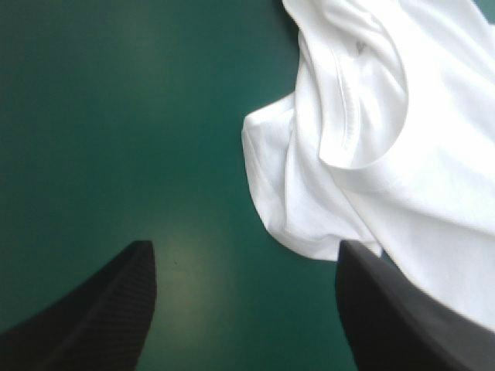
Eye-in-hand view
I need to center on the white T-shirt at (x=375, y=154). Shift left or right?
right
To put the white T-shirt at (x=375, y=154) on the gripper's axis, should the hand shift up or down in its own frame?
down
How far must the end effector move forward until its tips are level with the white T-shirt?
7.0 in
